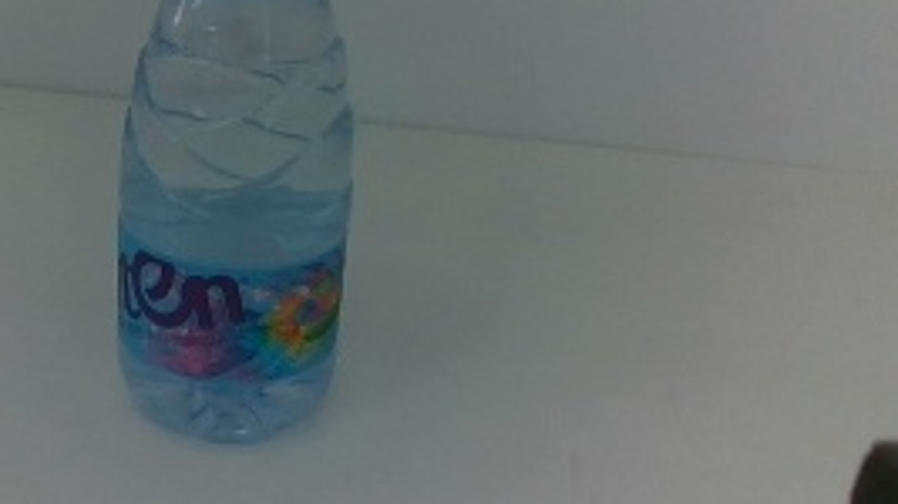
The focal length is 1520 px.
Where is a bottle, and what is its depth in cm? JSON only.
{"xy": [240, 122], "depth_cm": 39.8}
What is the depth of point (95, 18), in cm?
66.4
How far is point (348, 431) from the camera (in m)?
0.460
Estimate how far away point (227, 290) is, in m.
0.410
